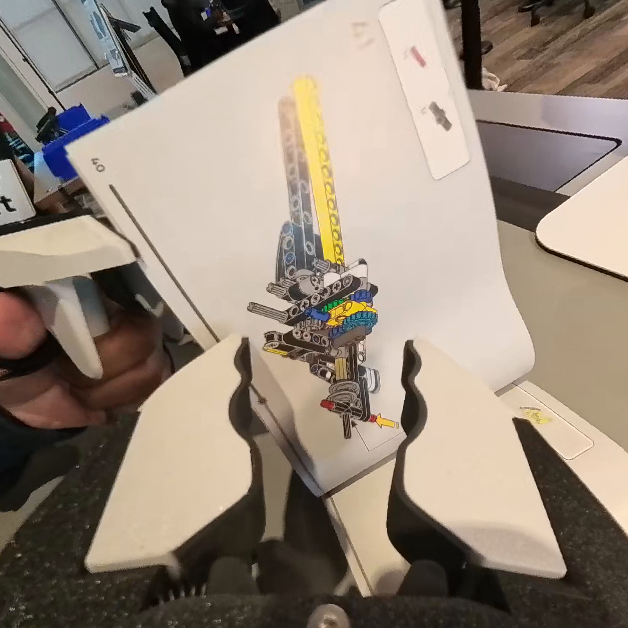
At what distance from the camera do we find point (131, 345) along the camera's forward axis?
203 mm

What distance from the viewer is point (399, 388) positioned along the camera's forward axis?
175 millimetres

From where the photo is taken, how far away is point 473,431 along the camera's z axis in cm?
8.3

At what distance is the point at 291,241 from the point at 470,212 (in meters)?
0.07

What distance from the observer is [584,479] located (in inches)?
5.76

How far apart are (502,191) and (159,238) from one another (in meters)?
0.32

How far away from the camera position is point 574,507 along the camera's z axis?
0.07 m

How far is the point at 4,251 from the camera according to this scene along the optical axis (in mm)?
131

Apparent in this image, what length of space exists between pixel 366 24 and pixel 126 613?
0.14 meters

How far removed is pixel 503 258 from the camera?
0.935ft

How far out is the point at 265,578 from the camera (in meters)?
0.18

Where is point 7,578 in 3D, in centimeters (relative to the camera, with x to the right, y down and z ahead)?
(-4.7, 4.1, 5.5)

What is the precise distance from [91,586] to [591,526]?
8.4 centimetres

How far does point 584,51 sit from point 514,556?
3.40m

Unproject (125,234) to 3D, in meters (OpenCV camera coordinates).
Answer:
(-0.057, -0.023, 0.122)

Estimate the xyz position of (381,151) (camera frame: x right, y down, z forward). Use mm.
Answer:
(23, -52, 132)

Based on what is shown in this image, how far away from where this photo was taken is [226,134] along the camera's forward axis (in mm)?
119
